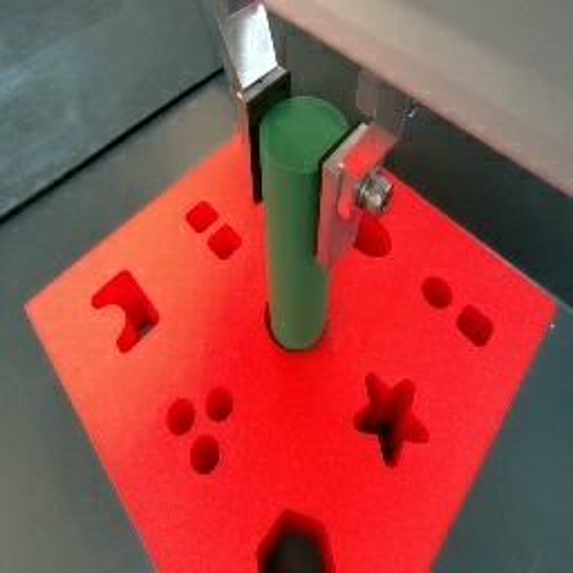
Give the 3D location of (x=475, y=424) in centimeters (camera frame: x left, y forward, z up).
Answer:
(-9.9, 17.5, -5.2)

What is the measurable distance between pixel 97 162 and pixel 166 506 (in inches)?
10.78

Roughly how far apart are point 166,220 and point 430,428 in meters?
0.187

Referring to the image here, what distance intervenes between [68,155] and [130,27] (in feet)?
0.394

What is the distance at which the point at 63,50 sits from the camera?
0.326m

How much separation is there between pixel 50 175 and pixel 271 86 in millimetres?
281

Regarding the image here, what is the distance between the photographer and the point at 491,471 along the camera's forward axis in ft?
0.695

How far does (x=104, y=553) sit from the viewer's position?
0.194 metres

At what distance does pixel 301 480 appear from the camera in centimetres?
16.4

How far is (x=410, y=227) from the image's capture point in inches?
9.22

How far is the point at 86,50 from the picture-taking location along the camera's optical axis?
0.334 metres

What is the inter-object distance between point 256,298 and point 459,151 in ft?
0.653

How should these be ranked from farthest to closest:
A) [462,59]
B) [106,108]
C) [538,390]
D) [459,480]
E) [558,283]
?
[106,108] > [558,283] > [538,390] > [459,480] > [462,59]

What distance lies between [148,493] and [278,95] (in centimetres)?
14.4

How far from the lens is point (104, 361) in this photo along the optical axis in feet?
0.627

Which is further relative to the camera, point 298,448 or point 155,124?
point 155,124

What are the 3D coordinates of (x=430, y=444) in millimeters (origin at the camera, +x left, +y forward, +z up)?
(-74, 171, -59)

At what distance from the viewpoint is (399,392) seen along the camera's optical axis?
0.624ft

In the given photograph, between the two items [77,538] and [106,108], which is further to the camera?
[106,108]

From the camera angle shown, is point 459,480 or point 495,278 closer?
point 459,480

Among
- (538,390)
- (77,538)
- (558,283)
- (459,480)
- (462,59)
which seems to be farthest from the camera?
(558,283)

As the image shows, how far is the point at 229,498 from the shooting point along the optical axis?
0.161 metres

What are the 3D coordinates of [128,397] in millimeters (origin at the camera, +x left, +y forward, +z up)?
(79, 182, -44)
